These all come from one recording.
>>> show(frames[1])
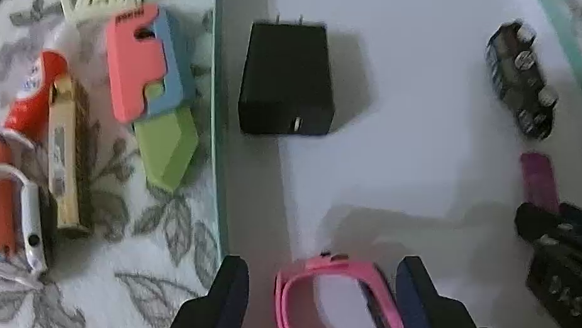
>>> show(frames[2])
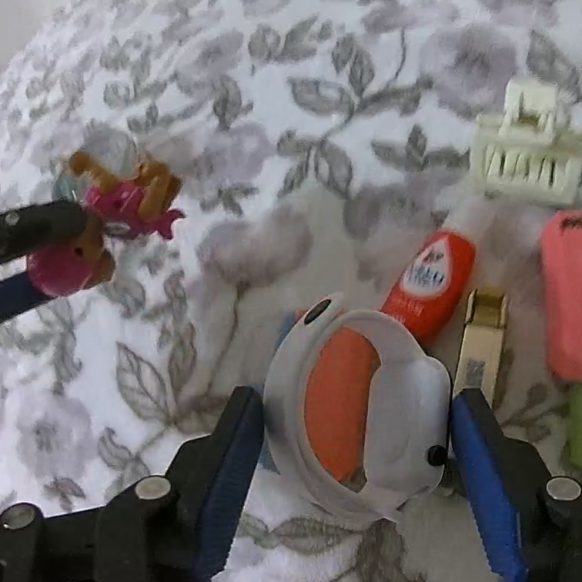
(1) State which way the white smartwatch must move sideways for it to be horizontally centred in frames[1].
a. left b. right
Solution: b. right
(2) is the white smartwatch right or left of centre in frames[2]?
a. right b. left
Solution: a. right
